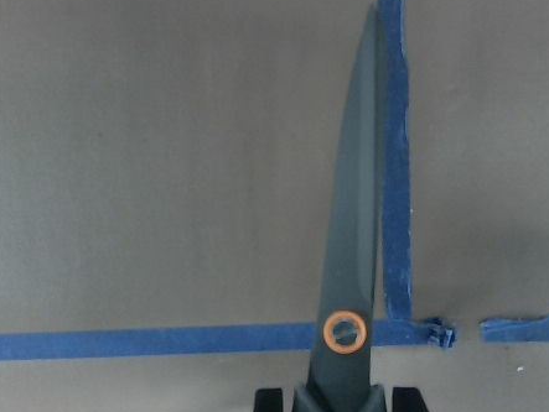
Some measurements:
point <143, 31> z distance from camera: 0.198 metres
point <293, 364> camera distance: 0.205 metres
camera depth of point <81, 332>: 0.209 metres
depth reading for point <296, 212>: 0.200 metres
